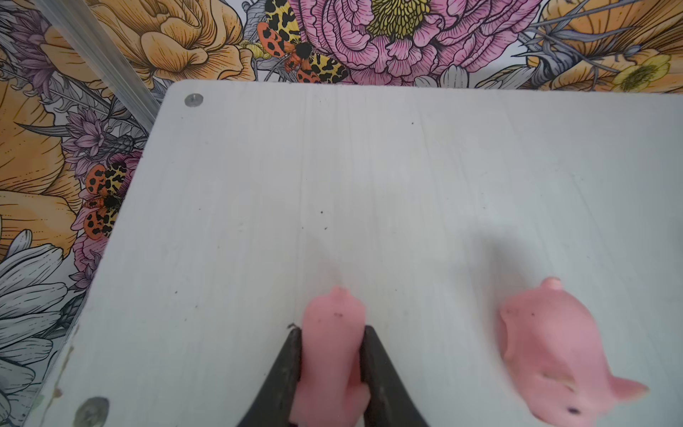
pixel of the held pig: [332, 314]
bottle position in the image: not in view
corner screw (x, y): [194, 99]
